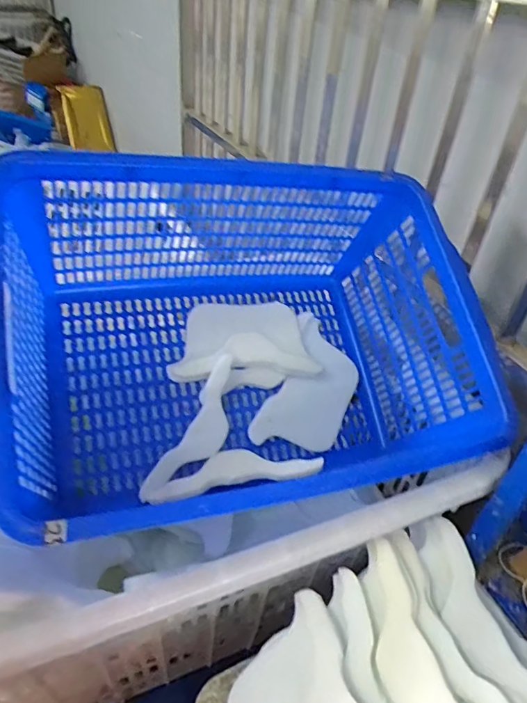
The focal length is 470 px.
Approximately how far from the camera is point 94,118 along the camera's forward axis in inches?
94.06

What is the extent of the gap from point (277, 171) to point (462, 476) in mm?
442

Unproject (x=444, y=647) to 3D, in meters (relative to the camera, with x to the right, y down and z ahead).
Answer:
(0.174, 0.284, 0.448)

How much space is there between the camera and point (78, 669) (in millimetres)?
519

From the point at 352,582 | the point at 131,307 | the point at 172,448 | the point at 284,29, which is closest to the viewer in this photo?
the point at 352,582

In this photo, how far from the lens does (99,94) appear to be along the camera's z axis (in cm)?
238.0

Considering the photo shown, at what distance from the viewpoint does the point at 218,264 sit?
0.759 metres

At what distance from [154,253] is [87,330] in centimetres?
15.1

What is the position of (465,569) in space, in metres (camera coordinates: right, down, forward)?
(0.221, 0.238, 0.512)

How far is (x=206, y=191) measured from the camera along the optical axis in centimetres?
61.2

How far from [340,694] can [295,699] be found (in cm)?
4.2

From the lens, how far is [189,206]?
632 mm

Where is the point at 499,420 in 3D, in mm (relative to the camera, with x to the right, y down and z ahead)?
(290, 84, 574)

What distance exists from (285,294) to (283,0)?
23.01 inches

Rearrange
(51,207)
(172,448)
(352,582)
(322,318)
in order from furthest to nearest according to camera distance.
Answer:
1. (322,318)
2. (172,448)
3. (51,207)
4. (352,582)

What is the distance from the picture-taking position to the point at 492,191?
598 millimetres

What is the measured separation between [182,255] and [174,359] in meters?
0.161

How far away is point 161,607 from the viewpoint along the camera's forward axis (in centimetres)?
41.6

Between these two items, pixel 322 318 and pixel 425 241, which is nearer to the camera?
pixel 425 241

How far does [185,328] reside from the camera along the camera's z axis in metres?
0.732

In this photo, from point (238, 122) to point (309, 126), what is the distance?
1.026 feet

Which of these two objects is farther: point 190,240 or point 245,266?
point 245,266

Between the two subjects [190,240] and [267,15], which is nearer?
[190,240]
